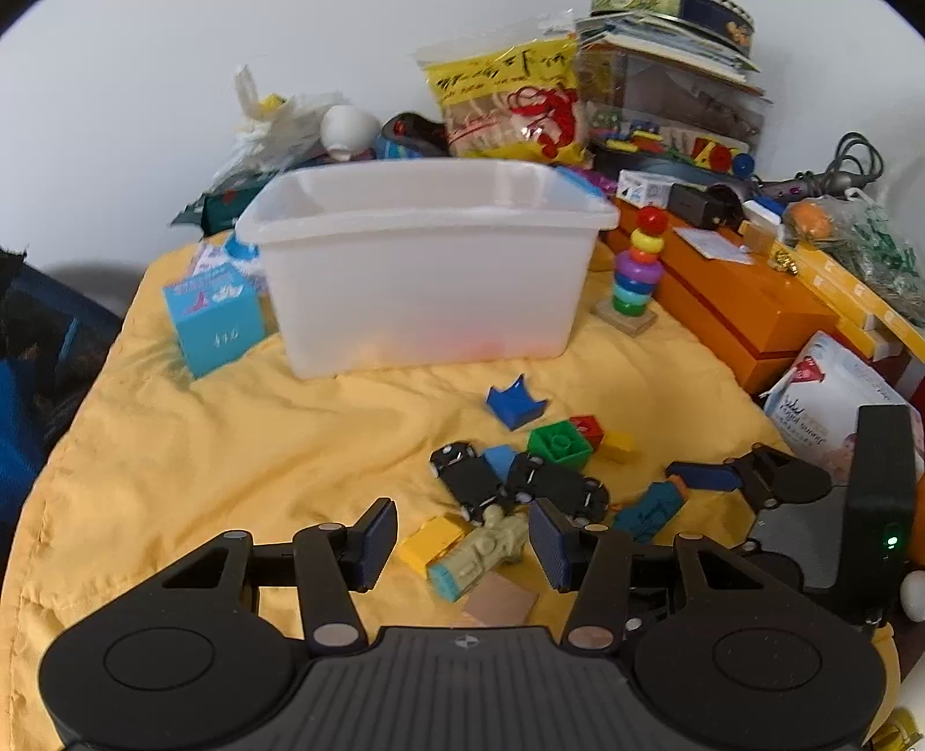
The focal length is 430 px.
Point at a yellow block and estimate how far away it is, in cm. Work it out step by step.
Position in the image: (441, 533)
Opposite edges: (408, 565), (450, 519)
Apparent span = sqrt((450 - 408)**2 + (565 - 519)**2) = 62 px
Real span ~ 3.5 cm
Depth = focal length * real span / apparent span = 430 * 3.5 / 62 = 24.3 cm
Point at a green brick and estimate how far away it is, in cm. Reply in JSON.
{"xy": [557, 442], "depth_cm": 28.4}
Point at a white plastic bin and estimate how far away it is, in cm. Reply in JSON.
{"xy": [396, 261], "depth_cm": 27.9}
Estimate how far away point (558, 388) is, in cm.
34.9
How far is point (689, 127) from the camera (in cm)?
50.1
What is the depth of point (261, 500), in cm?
24.8
